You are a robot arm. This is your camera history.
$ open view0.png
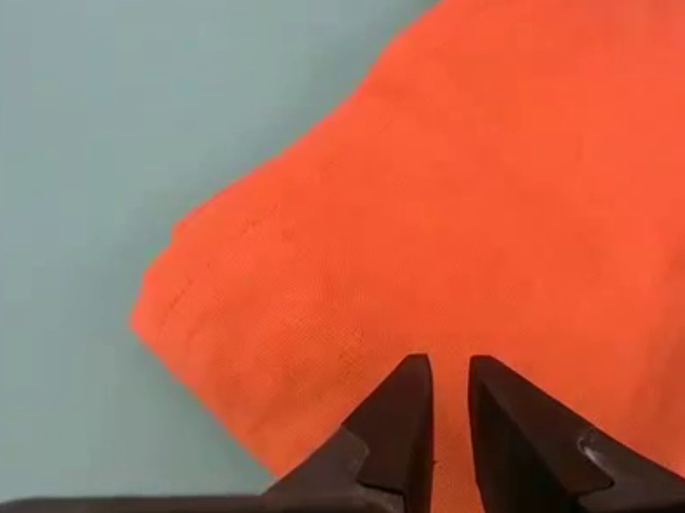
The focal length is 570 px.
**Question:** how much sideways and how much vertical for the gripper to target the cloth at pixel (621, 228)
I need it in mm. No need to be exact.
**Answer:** 49 millimeters right and 18 millimeters up, roughly.

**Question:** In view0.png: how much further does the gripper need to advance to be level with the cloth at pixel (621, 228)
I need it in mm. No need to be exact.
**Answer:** 49 millimeters or so.

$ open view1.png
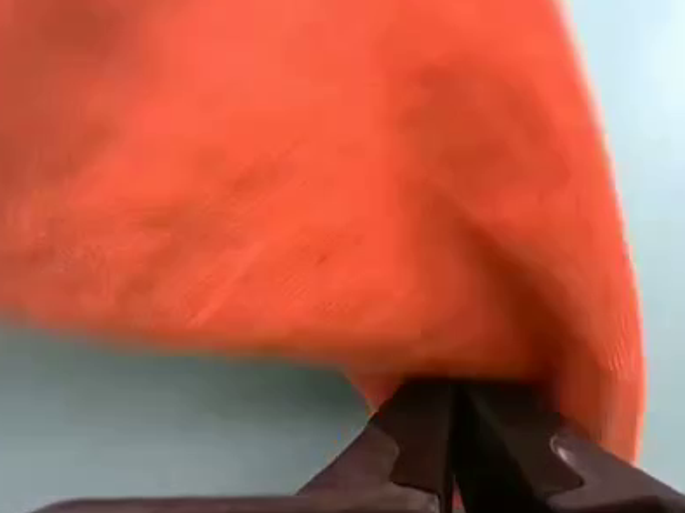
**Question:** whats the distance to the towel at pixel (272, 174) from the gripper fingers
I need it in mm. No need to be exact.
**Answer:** approx 52 millimeters

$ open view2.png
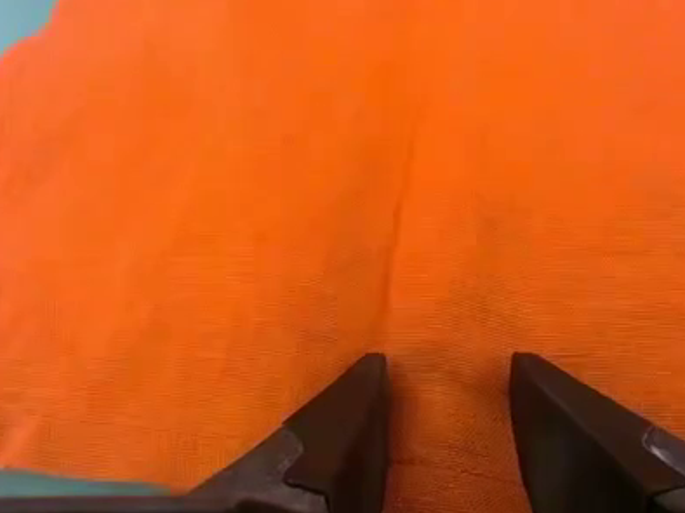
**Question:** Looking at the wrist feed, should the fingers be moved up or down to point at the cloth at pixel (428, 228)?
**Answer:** Head up to aim at the cloth at pixel (428, 228).

